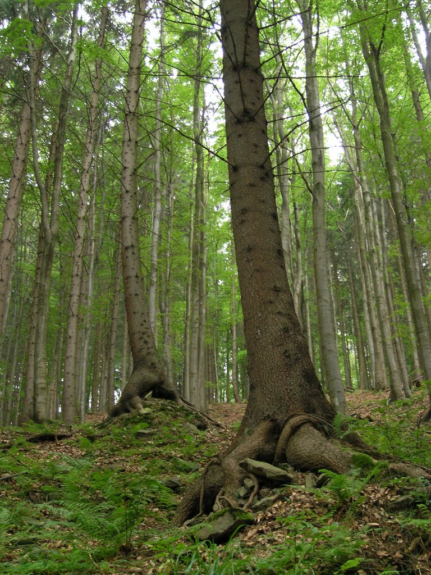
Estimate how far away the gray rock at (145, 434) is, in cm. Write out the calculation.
Edges: (135, 433), (155, 433)
True span: about 33.6 cm
Span in pixels = 155 - 135 = 20 px
Focal length: about 410 px
Distance = focal length * true span / span in pixels = 410 * 33.6 / 20 = 688.8 cm
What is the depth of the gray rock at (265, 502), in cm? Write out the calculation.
Edges: (252, 509), (279, 496)
True span: about 22.6 cm
Span in pixels = sqrt((279 - 252)^2 + (509 - 496)^2) = 30 px
Distance = focal length * true span / span in pixels = 410 * 22.6 / 30 = 308.9 cm
